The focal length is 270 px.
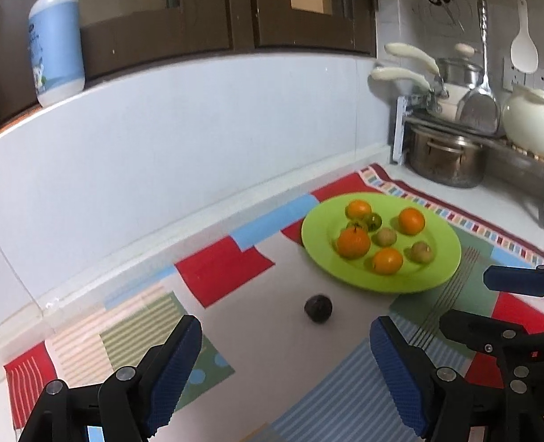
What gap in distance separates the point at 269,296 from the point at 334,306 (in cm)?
7.3

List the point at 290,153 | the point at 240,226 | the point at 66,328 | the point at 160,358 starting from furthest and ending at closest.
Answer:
1. the point at 290,153
2. the point at 240,226
3. the point at 66,328
4. the point at 160,358

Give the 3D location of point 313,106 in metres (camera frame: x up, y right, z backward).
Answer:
(0.183, 0.063, -0.406)

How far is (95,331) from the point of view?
252 millimetres

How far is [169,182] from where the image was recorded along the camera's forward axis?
308mm

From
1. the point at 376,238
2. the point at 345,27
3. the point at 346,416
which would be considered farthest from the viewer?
the point at 345,27

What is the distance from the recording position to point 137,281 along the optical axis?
0.988 ft

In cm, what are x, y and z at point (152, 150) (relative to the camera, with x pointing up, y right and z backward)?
(8.1, -13.3, -28.0)

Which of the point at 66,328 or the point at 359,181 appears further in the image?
the point at 359,181

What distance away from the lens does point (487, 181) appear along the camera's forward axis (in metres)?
0.517

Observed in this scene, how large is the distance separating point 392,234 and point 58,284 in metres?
0.423

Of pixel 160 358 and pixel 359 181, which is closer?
pixel 160 358

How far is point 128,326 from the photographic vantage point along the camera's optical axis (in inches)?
10.33

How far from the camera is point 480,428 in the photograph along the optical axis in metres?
0.127

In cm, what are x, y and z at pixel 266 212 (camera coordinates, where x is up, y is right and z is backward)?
(1.3, -0.8, -40.4)

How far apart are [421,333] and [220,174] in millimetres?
302

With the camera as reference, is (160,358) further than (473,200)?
No

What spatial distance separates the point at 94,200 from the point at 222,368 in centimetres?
21.9

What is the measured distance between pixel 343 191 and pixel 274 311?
266 millimetres

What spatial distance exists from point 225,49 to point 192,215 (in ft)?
0.816

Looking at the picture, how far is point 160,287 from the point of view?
30.4 cm

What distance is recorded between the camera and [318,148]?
452 mm

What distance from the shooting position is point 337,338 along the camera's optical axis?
0.780 ft
